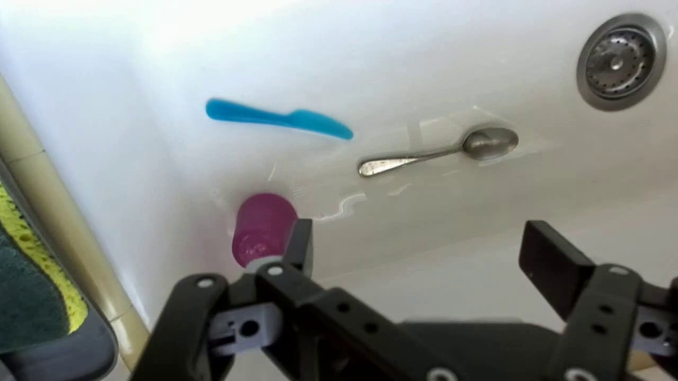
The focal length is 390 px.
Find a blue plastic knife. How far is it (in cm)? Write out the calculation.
Pixel: (277, 117)
Edges: (205, 106), (349, 128)
Size in pixels = sqrt((349 - 205)**2 + (128 - 106)**2) = 146 px
Physical size ~ 17.1 cm
Distance = focal length * physical size / size in pixels = 390 * 17.1 / 146 = 45.7 cm
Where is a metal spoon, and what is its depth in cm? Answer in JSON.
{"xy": [490, 143], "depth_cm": 49.1}
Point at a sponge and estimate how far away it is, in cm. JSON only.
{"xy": [37, 286], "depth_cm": 24.8}
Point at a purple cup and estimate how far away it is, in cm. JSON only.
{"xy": [265, 225], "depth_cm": 43.2}
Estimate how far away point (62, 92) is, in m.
0.323
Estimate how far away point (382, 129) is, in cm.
47.8
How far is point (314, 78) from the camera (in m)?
0.451
